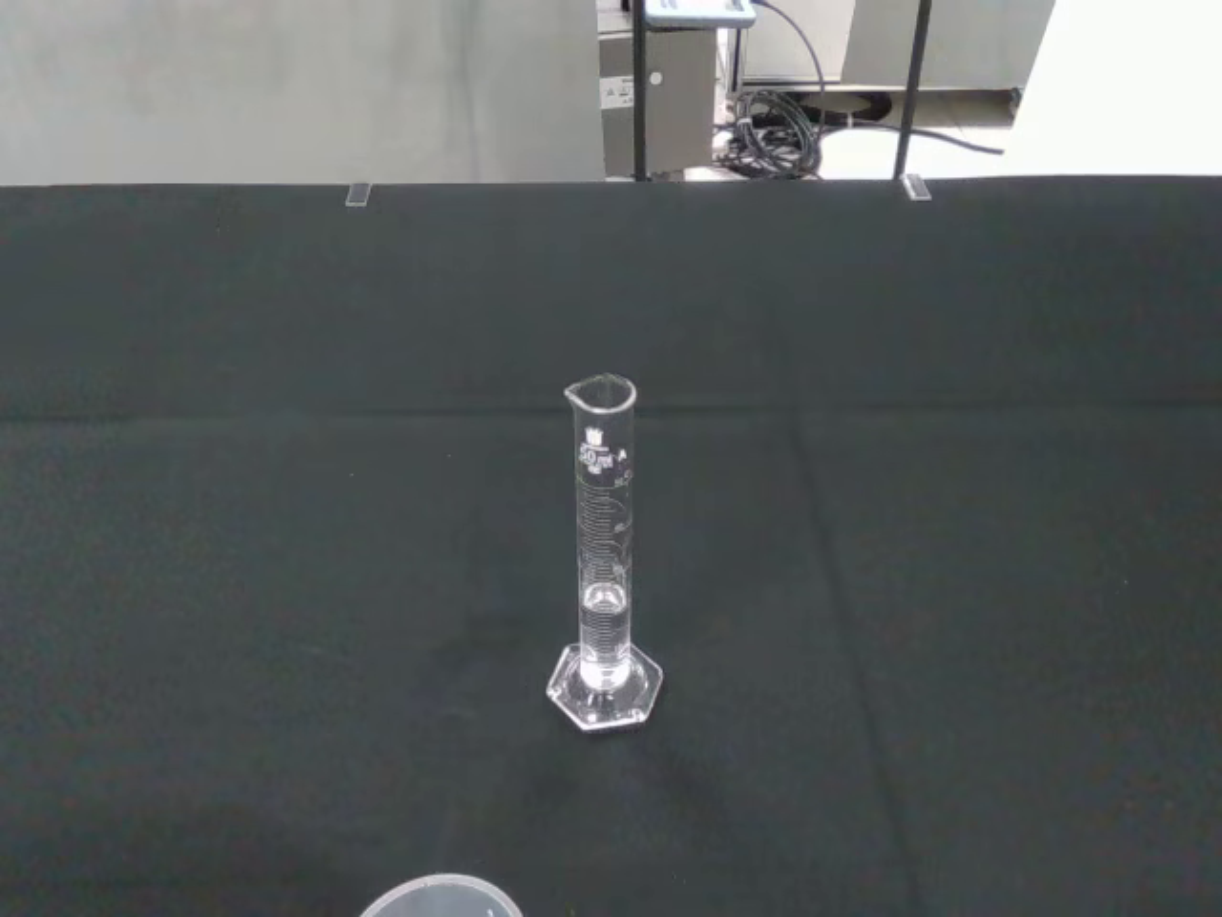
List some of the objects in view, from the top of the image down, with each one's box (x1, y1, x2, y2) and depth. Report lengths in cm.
grey metal box: [598, 10, 716, 176], 206.5 cm
clear glass graduated cylinder: [548, 374, 663, 732], 60.5 cm

